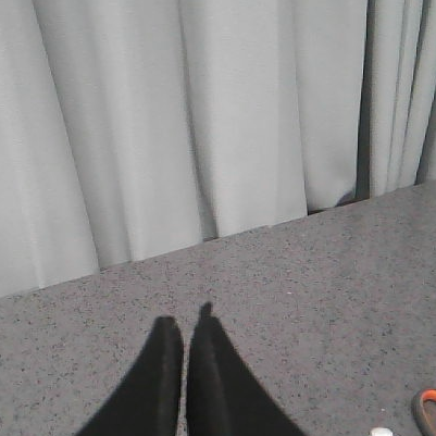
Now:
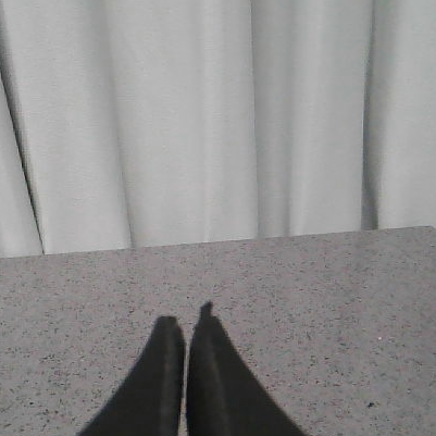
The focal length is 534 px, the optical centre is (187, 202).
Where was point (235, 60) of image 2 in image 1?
[32, 96]
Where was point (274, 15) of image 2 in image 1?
[70, 37]
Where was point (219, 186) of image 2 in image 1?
[42, 230]
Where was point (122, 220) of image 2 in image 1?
out of view
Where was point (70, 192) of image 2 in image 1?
out of view
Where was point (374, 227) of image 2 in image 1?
[215, 236]
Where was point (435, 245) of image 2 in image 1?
[271, 248]
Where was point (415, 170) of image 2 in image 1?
[244, 176]
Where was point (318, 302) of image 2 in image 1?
hidden
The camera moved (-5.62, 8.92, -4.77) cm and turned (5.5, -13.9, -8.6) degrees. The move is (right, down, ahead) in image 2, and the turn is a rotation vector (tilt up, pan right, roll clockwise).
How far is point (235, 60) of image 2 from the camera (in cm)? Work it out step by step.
Match in image 1: (32, 96)
Lens distortion: small
With the camera's turn undone = (32, 96) rotated by (-5.5, 13.9, 8.6) degrees = (179, 140)
Shift in y = 140 - 60 = 80 px
Pixels from centre = 140 - 202 = -62 px
Depth = (focal length · move down - pixels from centre · move ahead) / shift = (534 · 8.92 - (-62) · (-4.77)) / 80 = (4763.28 - 295.74) / 80 = 4467.54 / 80 = 55.8 cm
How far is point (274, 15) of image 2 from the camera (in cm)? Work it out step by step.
Match in image 1: (70, 37)
Lens distortion: small
With the camera's turn undone = (70, 37) rotated by (-5.5, 13.9, 8.6) degrees = (223, 89)
Shift in y = 89 - 15 = 74 px
Pixels from centre = 89 - 202 = -113 px
Depth = (focal length · move down - pixels from centre · move ahead) / shift = (534 · 8.92 - (-113) · (-4.77)) / 74 = (4763.28 - 539.01) / 74 = 4224.27 / 74 = 57.1 cm
